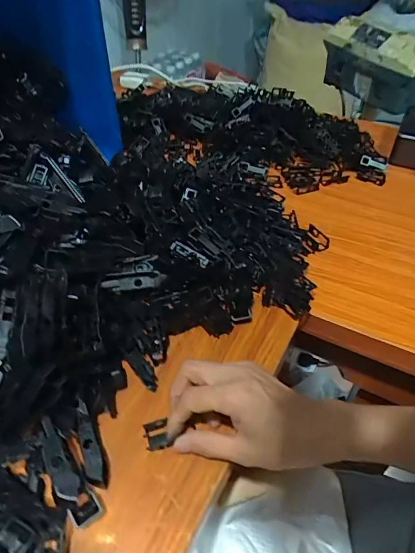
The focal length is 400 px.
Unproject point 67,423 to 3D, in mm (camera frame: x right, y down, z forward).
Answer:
(-105, 110, 302)

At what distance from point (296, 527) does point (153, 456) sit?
130mm

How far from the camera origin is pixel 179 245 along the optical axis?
1.343 feet

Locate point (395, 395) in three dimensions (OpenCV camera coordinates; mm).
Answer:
(208, 132, 449)

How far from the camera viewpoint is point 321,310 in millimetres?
409

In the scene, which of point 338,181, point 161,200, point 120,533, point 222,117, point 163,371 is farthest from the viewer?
point 222,117

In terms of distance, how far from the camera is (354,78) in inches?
35.42

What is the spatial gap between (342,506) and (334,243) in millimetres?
274

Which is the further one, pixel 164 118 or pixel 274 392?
pixel 164 118

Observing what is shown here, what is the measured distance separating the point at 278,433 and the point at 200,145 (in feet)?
1.619

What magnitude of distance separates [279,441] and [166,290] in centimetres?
17.7

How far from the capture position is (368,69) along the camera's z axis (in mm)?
868

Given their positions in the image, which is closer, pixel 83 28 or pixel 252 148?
pixel 83 28

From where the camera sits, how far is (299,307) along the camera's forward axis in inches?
15.94

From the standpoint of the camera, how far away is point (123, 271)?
15.01 inches

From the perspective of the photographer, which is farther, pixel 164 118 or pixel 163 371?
pixel 164 118

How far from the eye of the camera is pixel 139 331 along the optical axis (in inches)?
14.56

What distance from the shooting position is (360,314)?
0.408 meters

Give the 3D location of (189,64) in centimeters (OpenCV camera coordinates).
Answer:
(-7.0, -81.7, 155.7)

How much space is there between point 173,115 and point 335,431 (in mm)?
555

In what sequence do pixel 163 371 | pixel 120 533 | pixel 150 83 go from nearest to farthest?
pixel 120 533 → pixel 163 371 → pixel 150 83

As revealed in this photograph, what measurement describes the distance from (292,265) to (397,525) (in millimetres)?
248

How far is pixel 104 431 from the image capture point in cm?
32.0
